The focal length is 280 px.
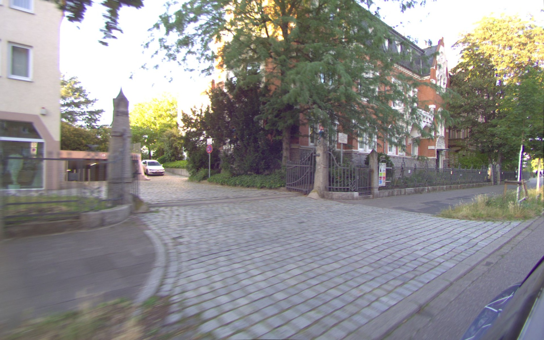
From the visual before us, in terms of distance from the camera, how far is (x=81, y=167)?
5.31 m

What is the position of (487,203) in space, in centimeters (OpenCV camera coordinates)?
(807, 129, 1036)

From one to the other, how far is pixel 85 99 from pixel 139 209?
140 feet

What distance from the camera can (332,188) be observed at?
11545 mm

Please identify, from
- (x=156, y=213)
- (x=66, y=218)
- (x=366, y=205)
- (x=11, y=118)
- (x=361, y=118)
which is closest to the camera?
(x=66, y=218)

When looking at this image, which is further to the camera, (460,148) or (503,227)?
(460,148)

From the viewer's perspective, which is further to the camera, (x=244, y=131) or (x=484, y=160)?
(x=484, y=160)

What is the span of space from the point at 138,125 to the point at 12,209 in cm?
5239

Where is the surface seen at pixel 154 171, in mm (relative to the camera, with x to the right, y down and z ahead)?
(-12098, 525, 29909)

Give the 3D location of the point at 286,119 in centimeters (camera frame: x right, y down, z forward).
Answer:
(90, -232, 1439)

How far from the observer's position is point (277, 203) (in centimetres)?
899

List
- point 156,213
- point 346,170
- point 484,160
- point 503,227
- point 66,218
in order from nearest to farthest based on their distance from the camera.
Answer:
point 66,218
point 156,213
point 503,227
point 346,170
point 484,160

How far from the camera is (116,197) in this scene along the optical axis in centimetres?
588

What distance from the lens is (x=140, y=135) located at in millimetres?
49392

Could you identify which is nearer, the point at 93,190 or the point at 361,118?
the point at 93,190

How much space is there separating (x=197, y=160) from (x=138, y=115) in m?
34.8

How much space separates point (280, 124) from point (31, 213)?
10.1 metres

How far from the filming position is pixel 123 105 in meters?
6.65

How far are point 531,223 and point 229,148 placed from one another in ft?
54.2

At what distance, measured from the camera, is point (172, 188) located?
13.8 meters

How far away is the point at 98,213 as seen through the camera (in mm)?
5441

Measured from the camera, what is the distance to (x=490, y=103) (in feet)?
100

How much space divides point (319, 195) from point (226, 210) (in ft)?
15.5
